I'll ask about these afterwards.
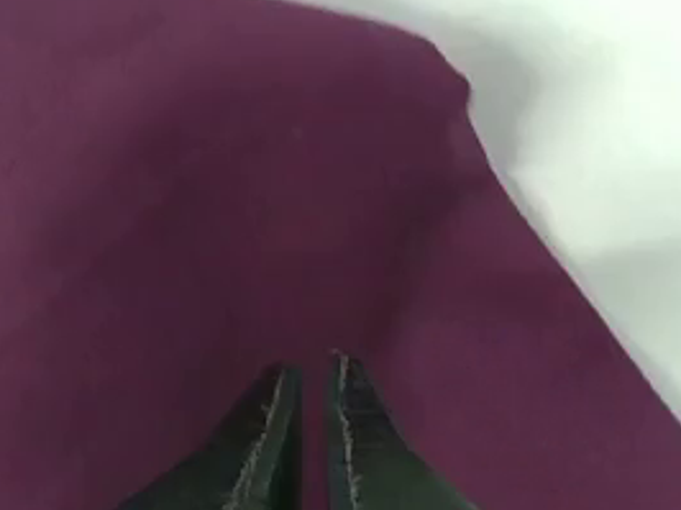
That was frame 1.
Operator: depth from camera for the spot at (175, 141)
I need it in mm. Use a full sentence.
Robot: The distance from the camera to the spot at (175, 141) is 184 mm.
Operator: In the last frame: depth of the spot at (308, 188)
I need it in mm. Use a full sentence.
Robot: The distance between the lens and the spot at (308, 188) is 188 mm.
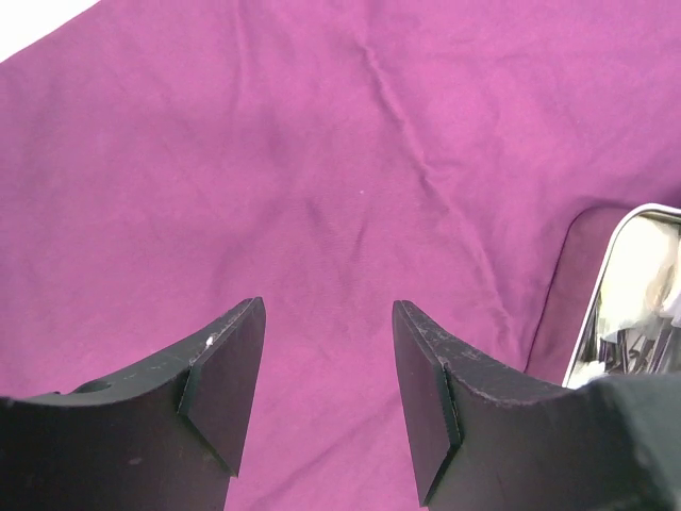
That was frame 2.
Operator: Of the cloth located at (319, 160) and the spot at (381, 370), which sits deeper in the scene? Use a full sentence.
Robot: Between the cloth located at (319, 160) and the spot at (381, 370), the greater distance from the camera belongs to the spot at (381, 370).
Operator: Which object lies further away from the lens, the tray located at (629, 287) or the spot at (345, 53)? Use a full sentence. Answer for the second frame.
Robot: For the tray located at (629, 287) versus the spot at (345, 53), the deeper object is the tray located at (629, 287).
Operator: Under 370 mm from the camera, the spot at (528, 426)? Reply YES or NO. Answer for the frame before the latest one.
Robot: YES
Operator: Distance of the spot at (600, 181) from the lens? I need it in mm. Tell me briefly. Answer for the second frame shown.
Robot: The depth of the spot at (600, 181) is 300 mm.
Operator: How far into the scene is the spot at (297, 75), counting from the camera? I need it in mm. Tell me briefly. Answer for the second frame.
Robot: The scene depth at the spot at (297, 75) is 232 mm.
